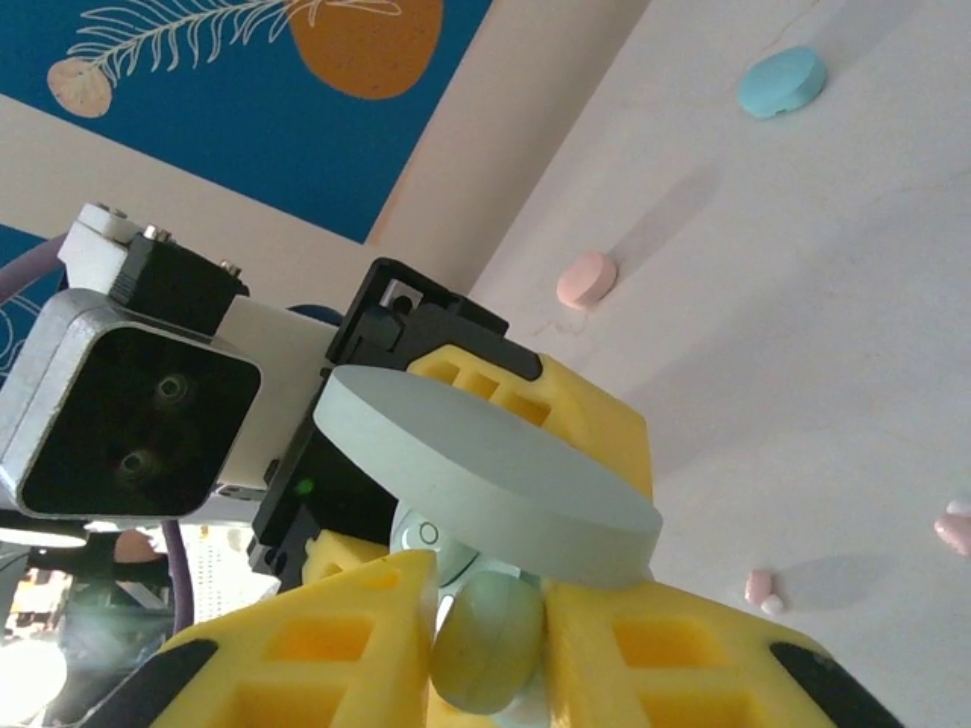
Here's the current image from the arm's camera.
camera proximity the blue case located at column 782, row 79 vs the lid	The lid
the pink case located at column 586, row 279 real width	4.2cm
the pink case located at column 586, row 279 distance from viewpoint	54.6cm
the pink case located at column 586, row 279 length estimate	6.0cm
